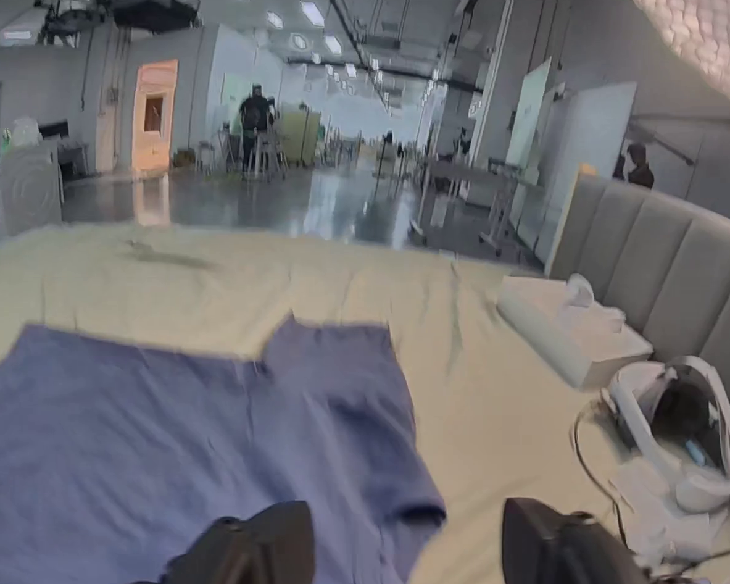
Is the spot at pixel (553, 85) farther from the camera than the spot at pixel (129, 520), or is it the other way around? the spot at pixel (553, 85)
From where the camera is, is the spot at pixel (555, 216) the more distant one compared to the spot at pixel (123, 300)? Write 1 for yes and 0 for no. 1
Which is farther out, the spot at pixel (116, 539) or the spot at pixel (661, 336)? the spot at pixel (661, 336)
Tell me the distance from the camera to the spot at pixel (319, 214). 370.2 centimetres
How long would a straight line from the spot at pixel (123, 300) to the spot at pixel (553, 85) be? 471.2 centimetres
